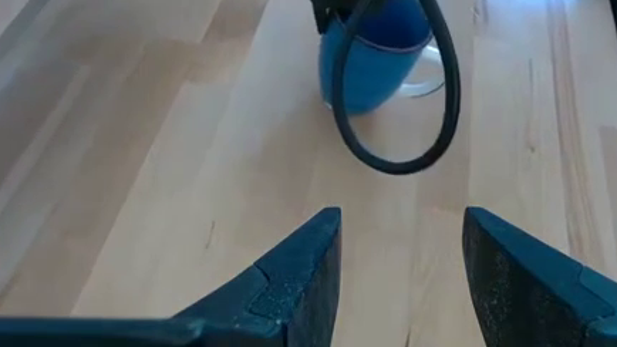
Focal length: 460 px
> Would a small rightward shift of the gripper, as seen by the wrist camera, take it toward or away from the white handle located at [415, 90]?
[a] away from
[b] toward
b
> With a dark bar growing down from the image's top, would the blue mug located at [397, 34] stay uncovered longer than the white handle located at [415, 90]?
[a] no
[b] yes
a
